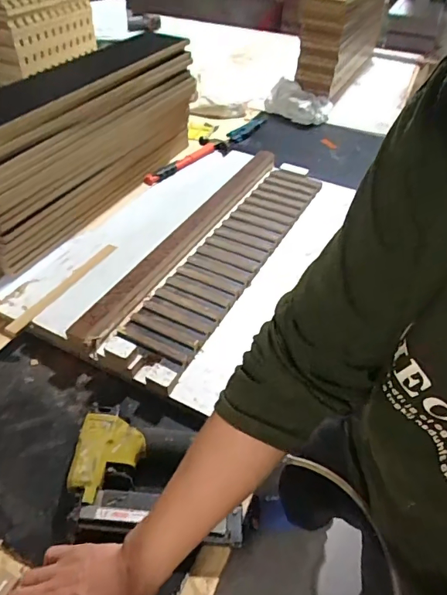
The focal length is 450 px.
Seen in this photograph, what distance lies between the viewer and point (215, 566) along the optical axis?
46.1cm

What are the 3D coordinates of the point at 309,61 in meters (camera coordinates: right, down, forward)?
(0.243, -0.665, 1.269)

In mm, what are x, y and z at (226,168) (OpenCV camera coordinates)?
(6, -304, 1058)

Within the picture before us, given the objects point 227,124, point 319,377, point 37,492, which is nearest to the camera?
point 319,377

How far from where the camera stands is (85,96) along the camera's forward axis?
0.758m

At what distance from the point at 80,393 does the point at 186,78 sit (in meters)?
0.758

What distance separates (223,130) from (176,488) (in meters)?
1.050

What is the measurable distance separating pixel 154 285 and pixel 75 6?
3.616 ft

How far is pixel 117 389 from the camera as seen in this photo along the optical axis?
60.7cm

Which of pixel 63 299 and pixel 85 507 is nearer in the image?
pixel 85 507

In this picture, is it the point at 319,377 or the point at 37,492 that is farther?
the point at 37,492

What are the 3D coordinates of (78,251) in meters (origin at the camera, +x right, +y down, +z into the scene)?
(-0.253, -0.080, 0.786)

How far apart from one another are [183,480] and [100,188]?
2.207ft

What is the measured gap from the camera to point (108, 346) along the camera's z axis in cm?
58.8

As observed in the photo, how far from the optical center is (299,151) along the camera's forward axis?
111.2cm

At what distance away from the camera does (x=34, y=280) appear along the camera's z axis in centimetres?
72.9

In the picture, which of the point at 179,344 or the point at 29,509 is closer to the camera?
the point at 29,509

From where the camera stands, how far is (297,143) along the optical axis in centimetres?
115.4

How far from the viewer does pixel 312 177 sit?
1.004m

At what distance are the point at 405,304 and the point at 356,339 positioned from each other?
42mm

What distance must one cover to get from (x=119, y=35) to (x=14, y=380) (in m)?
2.101

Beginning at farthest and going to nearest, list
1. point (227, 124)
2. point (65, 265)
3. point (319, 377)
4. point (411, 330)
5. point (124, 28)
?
point (124, 28) → point (227, 124) → point (65, 265) → point (319, 377) → point (411, 330)

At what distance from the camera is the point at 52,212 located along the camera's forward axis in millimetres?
797
